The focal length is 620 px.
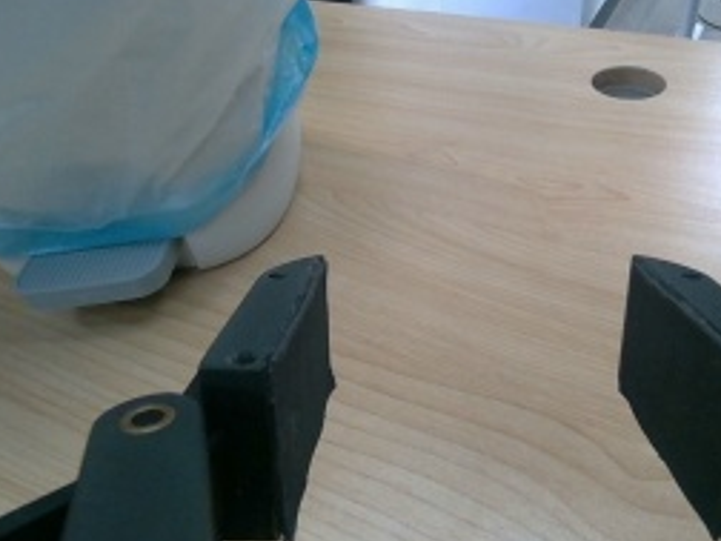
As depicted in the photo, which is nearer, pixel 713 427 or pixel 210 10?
pixel 713 427

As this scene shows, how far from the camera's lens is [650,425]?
0.301 ft

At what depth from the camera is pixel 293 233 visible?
0.337 meters

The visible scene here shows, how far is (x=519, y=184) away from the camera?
34.0cm

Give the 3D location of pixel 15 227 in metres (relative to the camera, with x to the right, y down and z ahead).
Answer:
(-0.150, -0.019, 0.287)

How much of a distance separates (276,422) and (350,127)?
1.163 ft

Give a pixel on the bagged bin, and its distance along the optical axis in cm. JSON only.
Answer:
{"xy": [61, 72], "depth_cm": 22.2}

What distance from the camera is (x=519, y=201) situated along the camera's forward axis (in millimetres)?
329

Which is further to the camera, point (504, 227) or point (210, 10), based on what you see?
point (504, 227)

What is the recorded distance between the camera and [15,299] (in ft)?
1.074

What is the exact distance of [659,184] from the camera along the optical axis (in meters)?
0.323

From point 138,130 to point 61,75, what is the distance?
0.119 ft

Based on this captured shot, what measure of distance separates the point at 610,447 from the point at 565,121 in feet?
0.761

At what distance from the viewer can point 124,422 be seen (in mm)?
72

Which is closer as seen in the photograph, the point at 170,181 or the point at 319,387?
the point at 319,387

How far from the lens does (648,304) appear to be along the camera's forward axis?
9.1cm

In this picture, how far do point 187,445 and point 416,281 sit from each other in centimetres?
23.3

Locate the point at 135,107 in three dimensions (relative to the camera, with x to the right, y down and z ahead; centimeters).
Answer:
(-8.4, -6.2, 24.5)
